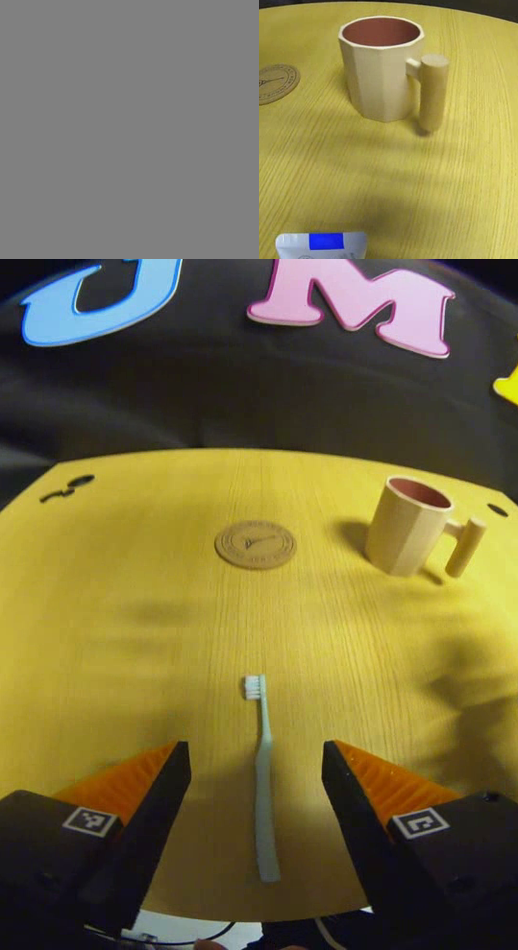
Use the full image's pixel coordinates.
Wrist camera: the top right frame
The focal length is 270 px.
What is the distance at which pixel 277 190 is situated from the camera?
228 millimetres

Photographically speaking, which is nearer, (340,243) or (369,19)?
(340,243)

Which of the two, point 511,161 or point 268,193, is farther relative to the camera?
point 511,161

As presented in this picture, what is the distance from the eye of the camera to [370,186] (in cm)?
23.2

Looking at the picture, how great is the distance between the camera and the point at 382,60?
0.735 ft

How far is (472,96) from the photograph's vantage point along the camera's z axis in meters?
0.320

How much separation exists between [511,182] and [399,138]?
0.402 feet

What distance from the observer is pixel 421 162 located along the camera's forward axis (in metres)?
0.251

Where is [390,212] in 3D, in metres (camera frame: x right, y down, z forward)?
(0.003, 0.078, 0.215)

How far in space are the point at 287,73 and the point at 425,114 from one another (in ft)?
0.734

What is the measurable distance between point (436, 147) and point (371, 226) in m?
0.109

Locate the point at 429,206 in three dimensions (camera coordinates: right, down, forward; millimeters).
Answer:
(37, 72, 219)

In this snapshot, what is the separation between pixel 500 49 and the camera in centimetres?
41.0

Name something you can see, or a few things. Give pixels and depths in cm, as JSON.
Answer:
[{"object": "cup", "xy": [381, 71], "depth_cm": 23.3}]

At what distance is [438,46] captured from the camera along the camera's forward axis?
0.404m

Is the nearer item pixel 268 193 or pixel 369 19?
pixel 268 193

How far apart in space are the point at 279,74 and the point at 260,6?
421mm

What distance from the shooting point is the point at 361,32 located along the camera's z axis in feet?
0.872
